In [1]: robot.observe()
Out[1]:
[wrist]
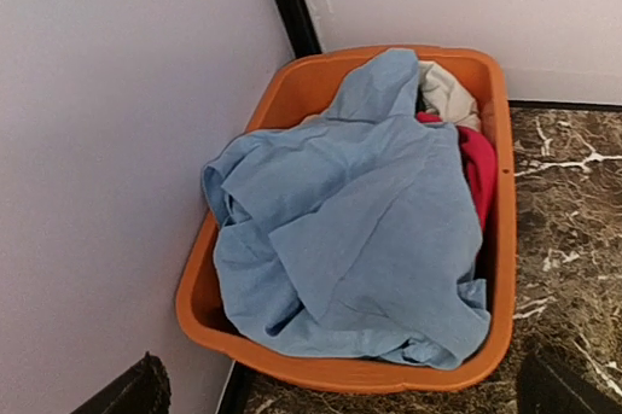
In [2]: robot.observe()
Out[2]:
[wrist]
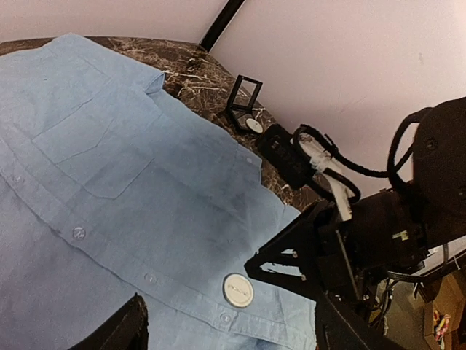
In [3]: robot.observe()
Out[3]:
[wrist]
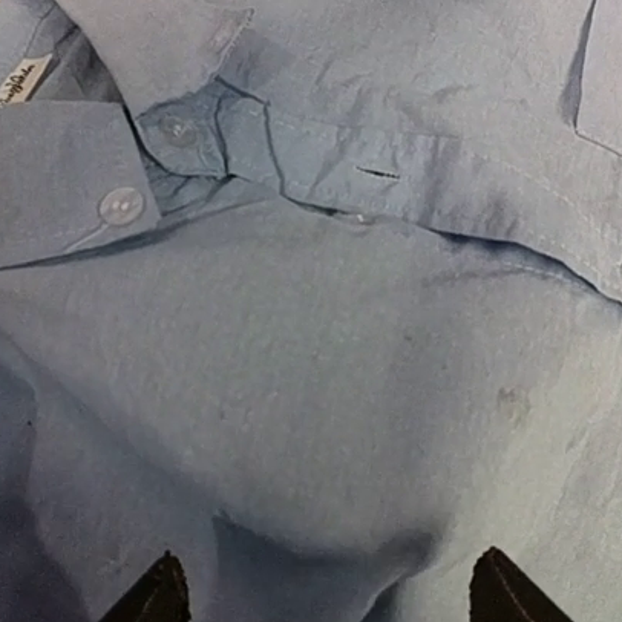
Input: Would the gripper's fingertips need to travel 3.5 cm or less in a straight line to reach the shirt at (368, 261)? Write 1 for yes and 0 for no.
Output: 0
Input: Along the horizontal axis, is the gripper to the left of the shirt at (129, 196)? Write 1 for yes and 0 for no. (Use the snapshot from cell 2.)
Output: 0
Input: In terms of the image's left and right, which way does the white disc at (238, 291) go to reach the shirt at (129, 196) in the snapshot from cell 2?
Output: Left
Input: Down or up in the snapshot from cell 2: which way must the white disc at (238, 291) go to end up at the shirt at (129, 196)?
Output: Up
